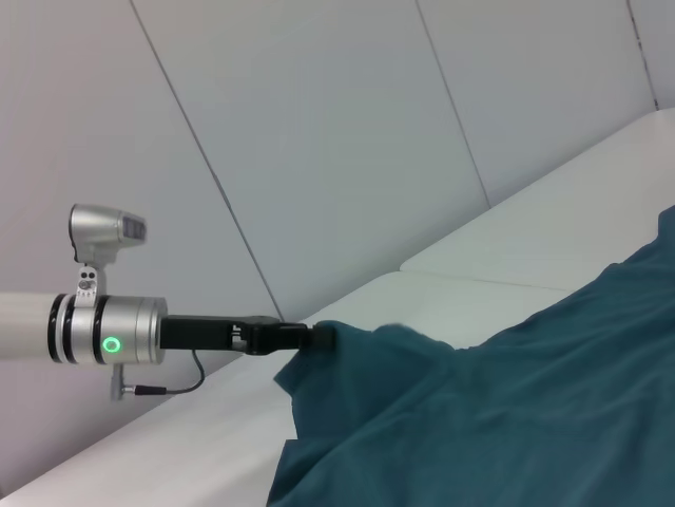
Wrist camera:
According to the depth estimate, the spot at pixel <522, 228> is 84.3 centimeters from the camera.
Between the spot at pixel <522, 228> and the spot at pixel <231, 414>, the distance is 44.0 centimeters.
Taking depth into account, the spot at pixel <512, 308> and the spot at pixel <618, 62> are 67.0 centimeters apart.
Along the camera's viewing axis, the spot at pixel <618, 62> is 109.4 centimeters out.
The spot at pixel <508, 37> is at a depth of 100.1 centimeters.
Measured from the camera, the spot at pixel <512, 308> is 62.9 centimeters away.
